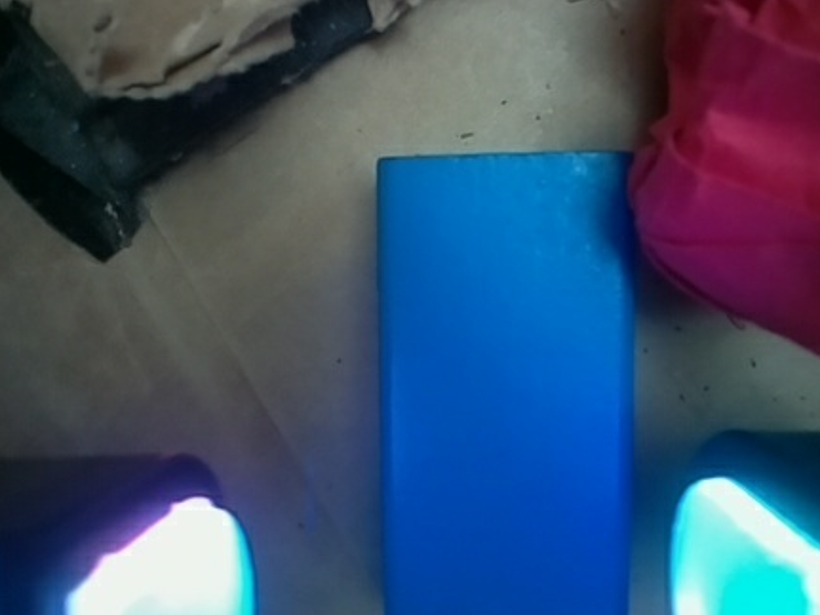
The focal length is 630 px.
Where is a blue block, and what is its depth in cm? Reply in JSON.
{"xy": [503, 248], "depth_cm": 7.4}
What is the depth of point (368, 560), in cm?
9.2
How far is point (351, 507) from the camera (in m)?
0.093
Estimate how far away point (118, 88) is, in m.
0.063
